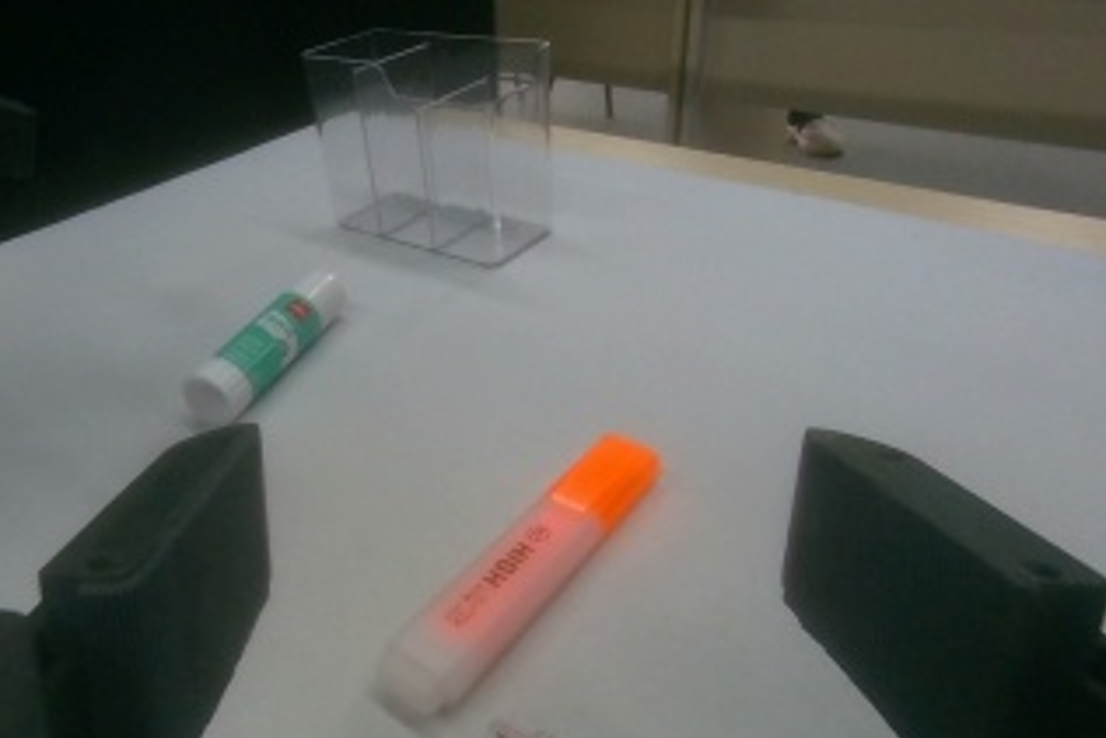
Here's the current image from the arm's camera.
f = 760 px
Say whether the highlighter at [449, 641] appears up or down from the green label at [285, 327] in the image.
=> down
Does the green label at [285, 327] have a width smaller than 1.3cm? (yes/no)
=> no
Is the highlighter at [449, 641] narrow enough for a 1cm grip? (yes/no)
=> no
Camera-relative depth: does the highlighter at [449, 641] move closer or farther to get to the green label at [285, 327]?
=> farther
